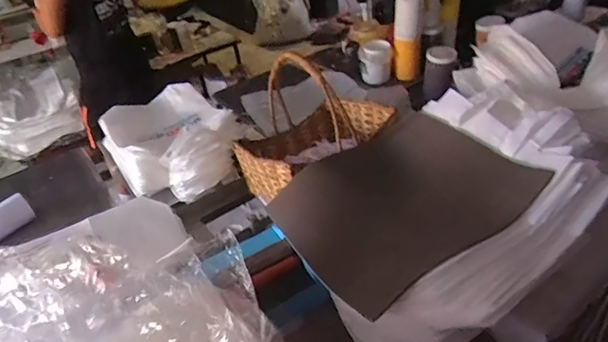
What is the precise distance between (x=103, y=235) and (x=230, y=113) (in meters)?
0.464

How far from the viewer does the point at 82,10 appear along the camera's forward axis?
1.806 m

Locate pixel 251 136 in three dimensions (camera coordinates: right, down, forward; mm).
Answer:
(-181, -119, 1536)

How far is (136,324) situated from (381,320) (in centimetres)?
38.4

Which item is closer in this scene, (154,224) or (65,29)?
(154,224)

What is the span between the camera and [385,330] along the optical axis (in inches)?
29.22

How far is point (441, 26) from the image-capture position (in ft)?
4.962

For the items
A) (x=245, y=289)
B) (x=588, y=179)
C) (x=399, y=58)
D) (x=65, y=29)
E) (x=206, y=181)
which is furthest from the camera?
(x=65, y=29)

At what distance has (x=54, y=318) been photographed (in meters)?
0.548

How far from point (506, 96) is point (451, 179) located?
0.222m

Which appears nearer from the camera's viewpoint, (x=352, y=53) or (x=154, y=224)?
(x=154, y=224)

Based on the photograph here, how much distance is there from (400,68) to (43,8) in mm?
1424

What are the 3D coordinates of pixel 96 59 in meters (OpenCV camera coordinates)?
(-0.894, -0.480, 1.917)

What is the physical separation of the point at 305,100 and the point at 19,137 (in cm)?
173.0

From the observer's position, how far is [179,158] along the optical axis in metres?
1.126

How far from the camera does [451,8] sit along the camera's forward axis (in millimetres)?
1489

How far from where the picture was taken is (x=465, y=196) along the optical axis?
0.917 metres

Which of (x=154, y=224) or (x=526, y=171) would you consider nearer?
(x=526, y=171)

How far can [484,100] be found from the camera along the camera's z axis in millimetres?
949

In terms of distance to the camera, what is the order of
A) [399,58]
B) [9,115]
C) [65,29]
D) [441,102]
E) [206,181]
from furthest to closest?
[9,115] → [65,29] → [399,58] → [206,181] → [441,102]

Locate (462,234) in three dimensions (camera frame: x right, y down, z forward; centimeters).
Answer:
(32.8, 13.2, 90.6)

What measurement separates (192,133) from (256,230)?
0.313 meters

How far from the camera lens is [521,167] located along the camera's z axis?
85.1 cm
